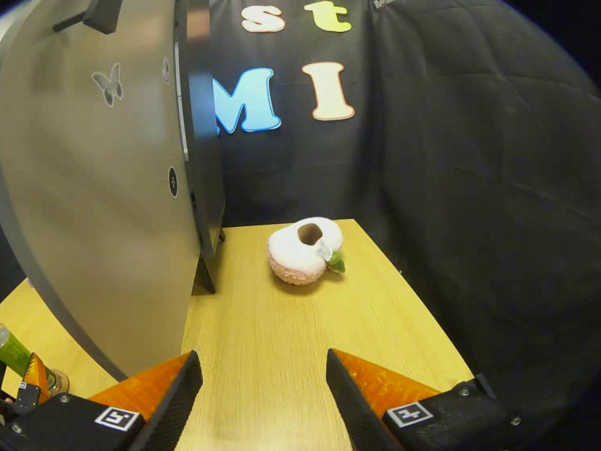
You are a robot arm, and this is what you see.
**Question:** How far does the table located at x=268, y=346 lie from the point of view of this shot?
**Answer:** 404 millimeters

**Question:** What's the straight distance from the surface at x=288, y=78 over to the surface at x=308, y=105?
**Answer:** 139 millimeters

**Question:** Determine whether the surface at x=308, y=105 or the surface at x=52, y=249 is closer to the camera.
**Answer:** The surface at x=52, y=249

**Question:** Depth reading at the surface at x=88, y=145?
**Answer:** 112 millimeters

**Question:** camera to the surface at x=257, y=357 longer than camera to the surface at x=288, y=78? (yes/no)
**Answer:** No

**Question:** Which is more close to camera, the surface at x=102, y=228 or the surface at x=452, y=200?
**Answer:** The surface at x=102, y=228

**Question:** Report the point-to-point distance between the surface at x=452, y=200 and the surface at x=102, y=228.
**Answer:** 846 millimeters

